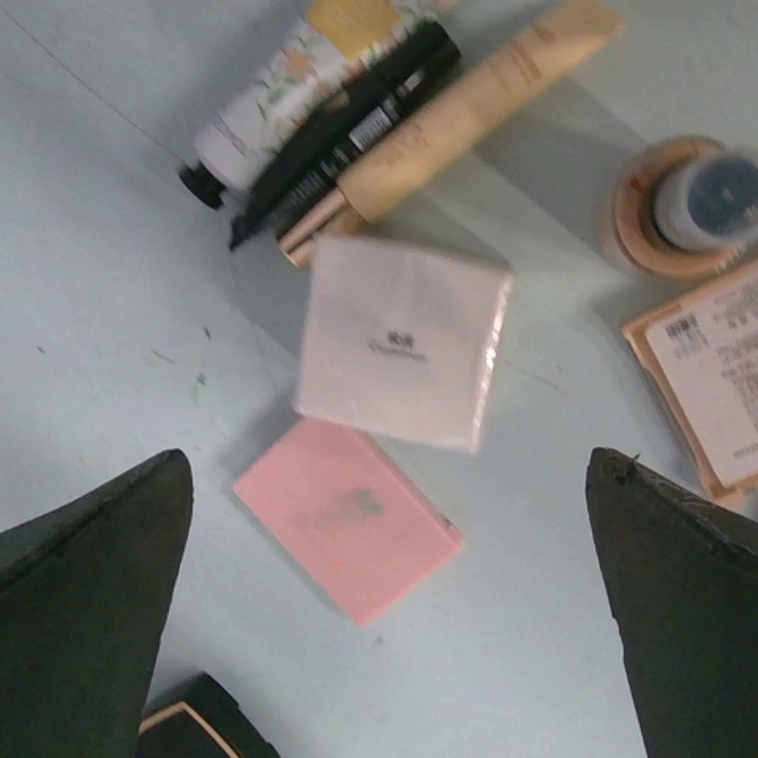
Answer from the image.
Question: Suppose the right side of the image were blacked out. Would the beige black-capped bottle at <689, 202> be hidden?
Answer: yes

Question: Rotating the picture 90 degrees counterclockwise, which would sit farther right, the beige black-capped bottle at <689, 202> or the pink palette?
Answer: the pink palette

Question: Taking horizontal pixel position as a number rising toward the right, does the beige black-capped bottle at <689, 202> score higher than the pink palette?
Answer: yes

